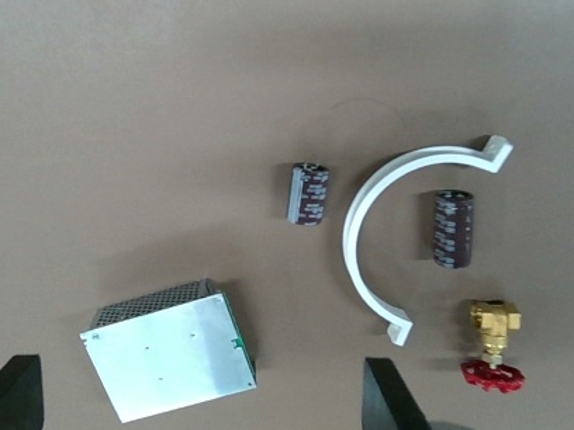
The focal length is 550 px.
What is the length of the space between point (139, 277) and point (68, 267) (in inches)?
2.57

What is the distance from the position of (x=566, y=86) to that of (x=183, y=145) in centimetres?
31.9

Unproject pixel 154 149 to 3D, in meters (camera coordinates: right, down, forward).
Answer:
(-0.113, -0.055, 0.451)

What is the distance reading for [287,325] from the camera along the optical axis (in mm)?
515

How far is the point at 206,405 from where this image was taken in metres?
0.539

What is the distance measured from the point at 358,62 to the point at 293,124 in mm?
72

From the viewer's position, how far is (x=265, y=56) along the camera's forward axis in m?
0.433

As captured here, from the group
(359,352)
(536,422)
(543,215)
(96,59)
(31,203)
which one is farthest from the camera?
(536,422)

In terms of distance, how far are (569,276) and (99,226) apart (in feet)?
1.394

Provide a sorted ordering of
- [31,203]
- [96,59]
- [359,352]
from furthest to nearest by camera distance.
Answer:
[359,352] > [31,203] > [96,59]

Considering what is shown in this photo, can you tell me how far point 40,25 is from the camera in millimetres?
410

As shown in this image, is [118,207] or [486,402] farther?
[486,402]

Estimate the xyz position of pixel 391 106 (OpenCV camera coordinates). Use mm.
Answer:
(86, -90, 455)

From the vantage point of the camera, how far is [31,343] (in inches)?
19.80

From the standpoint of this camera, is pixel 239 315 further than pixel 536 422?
No

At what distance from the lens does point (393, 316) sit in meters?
0.491

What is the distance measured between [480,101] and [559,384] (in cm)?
29.3

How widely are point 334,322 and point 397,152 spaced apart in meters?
0.168

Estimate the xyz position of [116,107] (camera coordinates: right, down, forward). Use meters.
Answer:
(-0.142, -0.089, 0.436)

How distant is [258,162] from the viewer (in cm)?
46.2

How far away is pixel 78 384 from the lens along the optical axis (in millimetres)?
521

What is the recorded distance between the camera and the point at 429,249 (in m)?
0.501

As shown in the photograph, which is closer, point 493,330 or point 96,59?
point 96,59
